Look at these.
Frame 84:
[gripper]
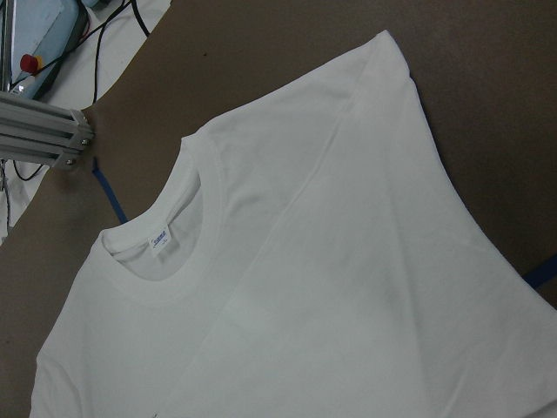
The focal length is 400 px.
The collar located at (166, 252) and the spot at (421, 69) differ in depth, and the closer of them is the spot at (421, 69).
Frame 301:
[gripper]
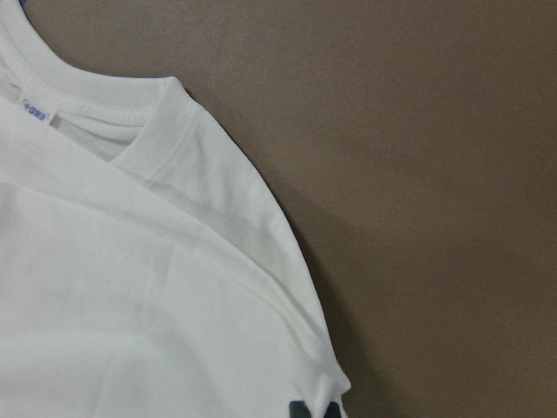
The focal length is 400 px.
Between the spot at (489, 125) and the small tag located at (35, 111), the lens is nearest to the spot at (489, 125).
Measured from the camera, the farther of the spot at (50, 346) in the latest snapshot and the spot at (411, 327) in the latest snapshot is the spot at (50, 346) in the latest snapshot.
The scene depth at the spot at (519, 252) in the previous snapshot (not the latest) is 252 mm.
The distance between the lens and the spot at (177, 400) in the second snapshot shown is 211 mm.
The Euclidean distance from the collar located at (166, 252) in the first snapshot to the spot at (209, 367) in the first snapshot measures 117 mm.
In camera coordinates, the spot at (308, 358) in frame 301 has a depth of 169 mm.
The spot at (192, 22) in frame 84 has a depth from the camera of 401 mm.
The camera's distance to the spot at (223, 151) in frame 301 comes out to 215 mm.
